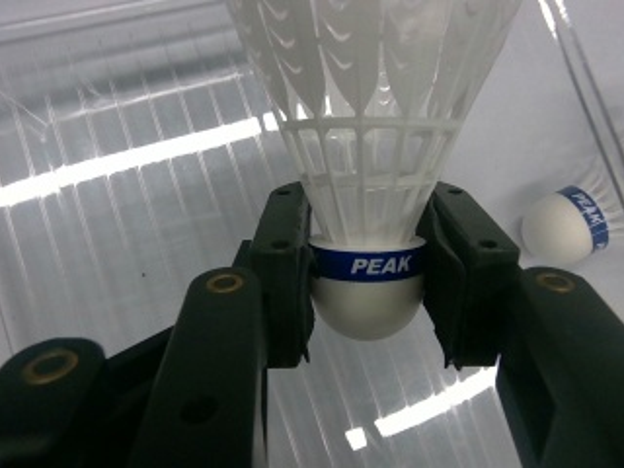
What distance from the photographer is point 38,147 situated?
0.145 meters

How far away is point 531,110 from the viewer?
171 millimetres

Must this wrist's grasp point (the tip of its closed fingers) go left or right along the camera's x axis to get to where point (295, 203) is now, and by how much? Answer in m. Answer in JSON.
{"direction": "left", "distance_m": 0.020}

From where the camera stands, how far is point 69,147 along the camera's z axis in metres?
0.146

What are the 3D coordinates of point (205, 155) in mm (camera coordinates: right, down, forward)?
(-37, -28, 151)

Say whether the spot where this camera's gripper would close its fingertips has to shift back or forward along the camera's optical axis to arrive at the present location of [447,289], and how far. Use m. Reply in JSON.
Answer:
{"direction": "back", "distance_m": 0.031}

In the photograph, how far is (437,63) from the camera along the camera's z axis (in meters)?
0.062

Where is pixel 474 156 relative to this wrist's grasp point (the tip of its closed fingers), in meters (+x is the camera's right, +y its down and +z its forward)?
(0.048, -0.033, 0.053)

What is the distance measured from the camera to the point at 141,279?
14.2 centimetres

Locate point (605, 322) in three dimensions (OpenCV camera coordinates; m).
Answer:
(0.045, 0.014, 0.062)

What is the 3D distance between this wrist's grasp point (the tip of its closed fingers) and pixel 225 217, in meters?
0.060

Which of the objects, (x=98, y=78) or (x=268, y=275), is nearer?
(x=268, y=275)

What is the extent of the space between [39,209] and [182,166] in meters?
0.047

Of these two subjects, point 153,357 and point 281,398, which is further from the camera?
point 281,398

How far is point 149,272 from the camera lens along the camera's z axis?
0.467 feet

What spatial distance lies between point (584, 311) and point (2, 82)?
0.588 ft

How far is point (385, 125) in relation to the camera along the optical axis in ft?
0.216

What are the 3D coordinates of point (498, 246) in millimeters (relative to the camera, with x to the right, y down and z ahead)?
(34, 2, 75)

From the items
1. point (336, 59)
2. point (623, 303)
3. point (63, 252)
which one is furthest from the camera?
point (623, 303)

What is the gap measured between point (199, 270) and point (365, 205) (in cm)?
8.7

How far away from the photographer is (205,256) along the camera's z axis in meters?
0.146

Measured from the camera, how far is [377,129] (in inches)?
2.61

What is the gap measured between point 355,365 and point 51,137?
0.129m

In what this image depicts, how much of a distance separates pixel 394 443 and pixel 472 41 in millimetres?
131

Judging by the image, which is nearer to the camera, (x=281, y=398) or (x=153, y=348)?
(x=153, y=348)

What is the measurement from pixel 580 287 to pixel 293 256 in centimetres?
5.0

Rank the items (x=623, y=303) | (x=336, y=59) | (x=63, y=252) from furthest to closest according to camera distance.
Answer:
(x=623, y=303)
(x=63, y=252)
(x=336, y=59)
